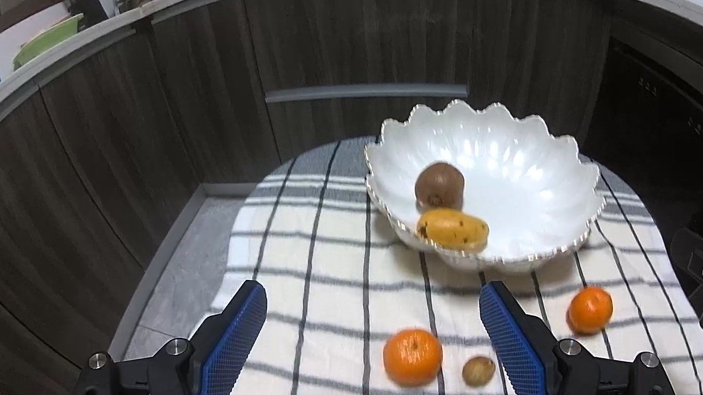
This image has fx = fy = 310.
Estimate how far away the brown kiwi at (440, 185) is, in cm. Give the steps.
Physical size ≈ 5.5 cm
Edge pixels: (415, 185), (463, 185)
Size in pixels = 463 - 415 = 48 px
Distance from the camera = focal length · physical size / size in pixels = 310 · 5.5 / 48 = 35.5 cm
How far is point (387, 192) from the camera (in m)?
0.355
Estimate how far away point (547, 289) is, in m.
0.279
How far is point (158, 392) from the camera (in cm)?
5.0
